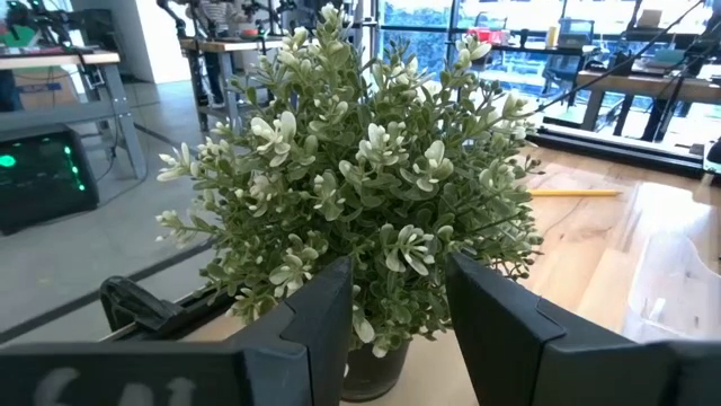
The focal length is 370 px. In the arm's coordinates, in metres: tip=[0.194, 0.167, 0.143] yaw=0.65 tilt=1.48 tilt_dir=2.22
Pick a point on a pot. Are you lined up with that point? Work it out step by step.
Pot: at (374, 372)
Spot straight below the gripper: below the picture
Offset right in the picture ≈ -0.001 m
Offset up in the picture ≈ 0.075 m
Picture right, in the arm's axes = (cos(yaw), sin(yaw)) = (cos(0.65), sin(0.65)) = (0.796, 0.605)
Picture up, in the arm's axes = (-sin(yaw), cos(yaw)) = (-0.605, 0.796)
Move = offset right × picture right + offset up × picture up = -0.001 × (0.796, 0.605) + 0.075 × (-0.605, 0.796) = (-0.046, 0.059) m
Target = tip + move = (0.194, 0.167) + (-0.046, 0.059) = (0.148, 0.226) m
Distance to move = √((-0.046)² + 0.059²) = 0.075 m
Lined up (within 0.02 m)? 0.075 ≥ 0.02, so no
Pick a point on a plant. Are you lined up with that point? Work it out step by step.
Plant: at (374, 170)
Spot straight below the gripper: below the picture
Offset right in the picture ≈ -0.007 m
Offset up in the picture ≈ 0.040 m
Picture right, in the arm's axes = (cos(yaw), sin(yaw)) = (cos(0.65), sin(0.65)) = (0.796, 0.605)
Picture up, in the arm's axes = (-sin(yaw), cos(yaw)) = (-0.605, 0.796)
Move = offset right × picture right + offset up × picture up = -0.007 × (0.796, 0.605) + 0.040 × (-0.605, 0.796) = (-0.030, 0.028) m
Target = tip + move = (0.194, 0.167) + (-0.030, 0.028) = (0.164, 0.195) m
Distance to move = √((-0.030)² + 0.028²) = 0.041 m
Lined up (within 0.02 m)? 0.041 ≥ 0.02, so no
